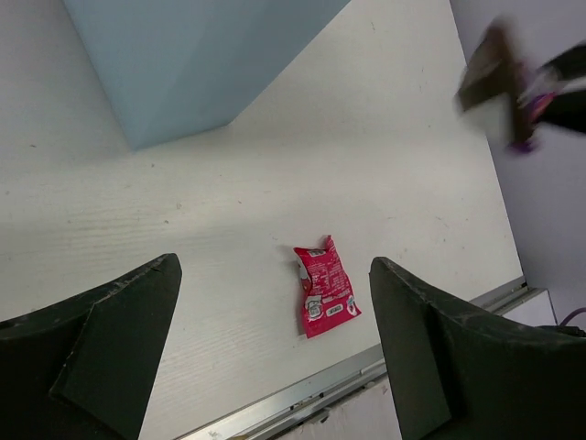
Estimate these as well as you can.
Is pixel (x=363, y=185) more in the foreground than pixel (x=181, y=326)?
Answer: No.
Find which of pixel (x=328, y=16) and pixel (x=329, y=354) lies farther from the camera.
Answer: The farther one is pixel (x=329, y=354).
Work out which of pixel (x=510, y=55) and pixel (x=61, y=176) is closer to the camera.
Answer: It looks like pixel (x=510, y=55) is nearer.
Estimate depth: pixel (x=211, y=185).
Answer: The depth is 0.370m.
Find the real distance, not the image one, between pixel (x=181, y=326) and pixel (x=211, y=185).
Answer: It comes to 0.141m.
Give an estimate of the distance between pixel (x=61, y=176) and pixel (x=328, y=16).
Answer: Looks like 0.245m.
